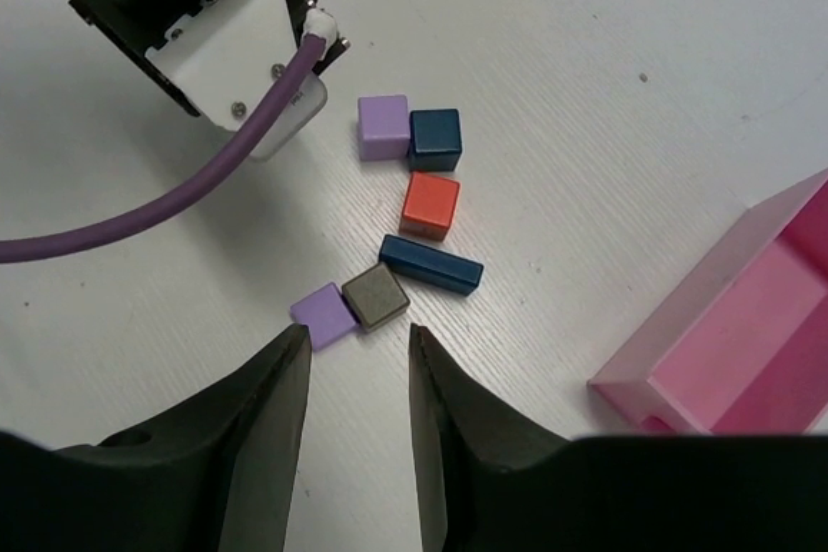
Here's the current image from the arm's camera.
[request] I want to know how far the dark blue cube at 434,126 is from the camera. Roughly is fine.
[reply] 13 in, roughly.
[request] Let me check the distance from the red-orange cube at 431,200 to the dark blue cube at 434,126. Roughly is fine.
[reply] I'd say 2 in.
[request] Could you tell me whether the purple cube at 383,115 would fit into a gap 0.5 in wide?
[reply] Nope.
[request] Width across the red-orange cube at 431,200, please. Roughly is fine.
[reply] 1 in wide.
